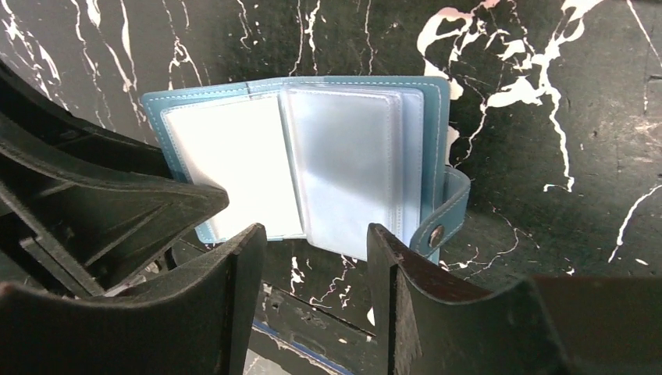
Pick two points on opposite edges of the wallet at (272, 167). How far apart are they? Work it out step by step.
Real span ≈ 15.7 cm
Edge pixels: (168, 166), (456, 169)
Span in the image = √((456 - 168)² + (169 - 166)²) = 288 px
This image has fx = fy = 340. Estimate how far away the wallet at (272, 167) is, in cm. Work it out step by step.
Distance from the camera = focal length × real span / span in the image = 340 × 15.7 / 288 = 18.5 cm
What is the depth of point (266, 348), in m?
0.341
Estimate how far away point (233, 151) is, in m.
0.187
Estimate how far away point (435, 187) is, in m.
0.156
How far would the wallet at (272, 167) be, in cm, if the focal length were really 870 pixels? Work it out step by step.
Distance from the camera = focal length × real span / span in the image = 870 × 15.7 / 288 = 47.4 cm
